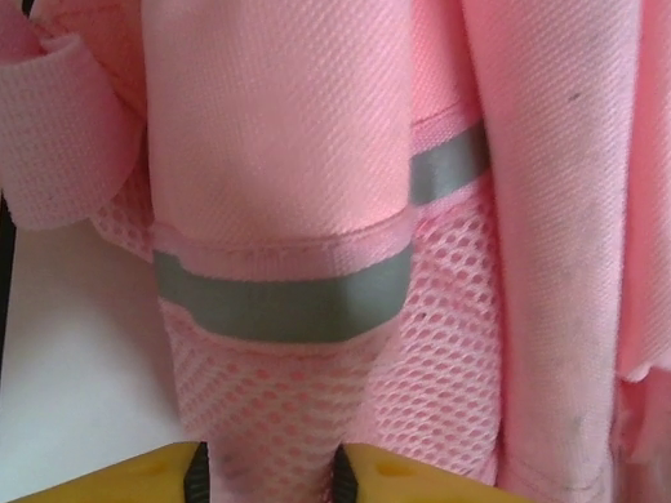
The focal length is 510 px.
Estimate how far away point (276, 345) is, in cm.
8.6
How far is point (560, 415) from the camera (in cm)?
11.0
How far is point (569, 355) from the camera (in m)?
0.10
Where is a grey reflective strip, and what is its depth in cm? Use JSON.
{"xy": [336, 310], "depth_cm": 8.2}
